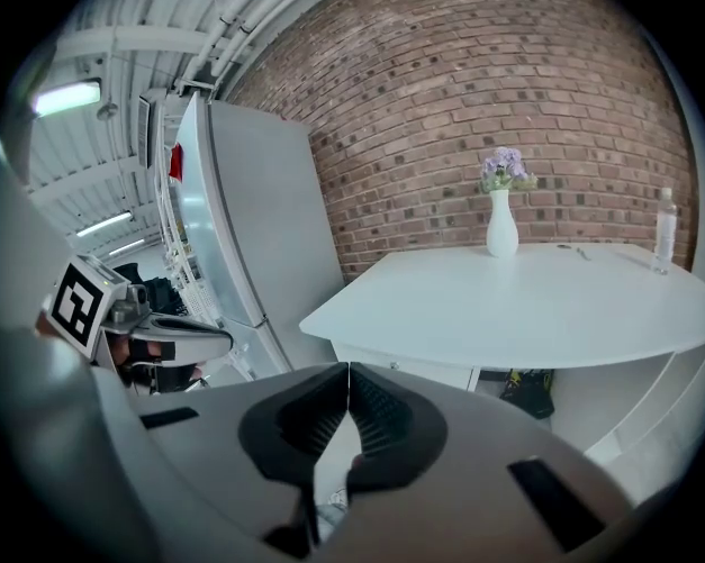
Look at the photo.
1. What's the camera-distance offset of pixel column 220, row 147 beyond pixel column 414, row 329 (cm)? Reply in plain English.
Just about 11.4 cm.
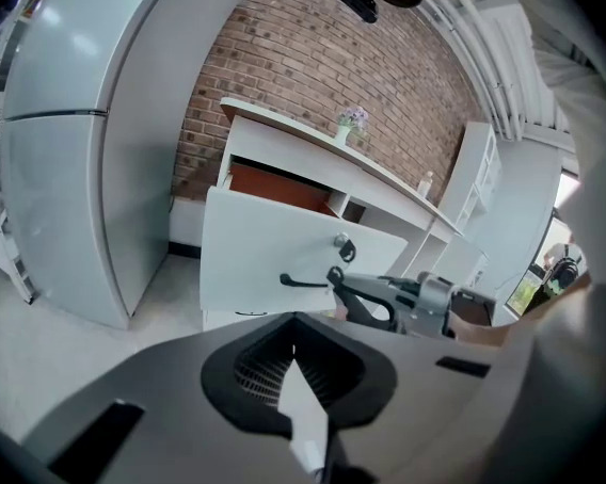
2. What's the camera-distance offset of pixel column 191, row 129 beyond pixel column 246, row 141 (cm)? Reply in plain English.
Just about 29.9 cm.
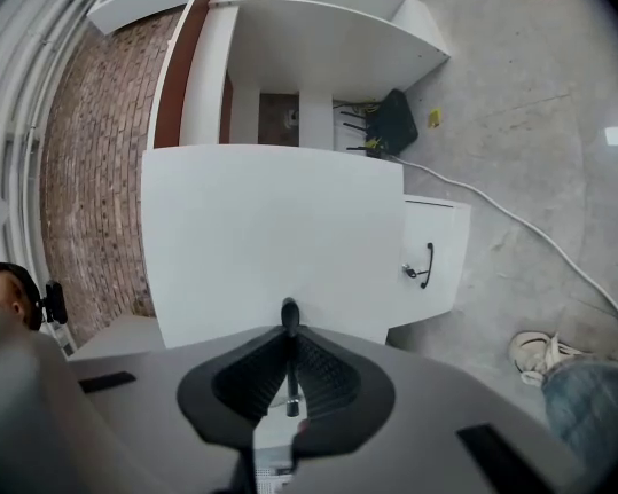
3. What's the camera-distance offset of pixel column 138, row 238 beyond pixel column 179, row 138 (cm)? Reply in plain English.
Just about 44.8 cm.
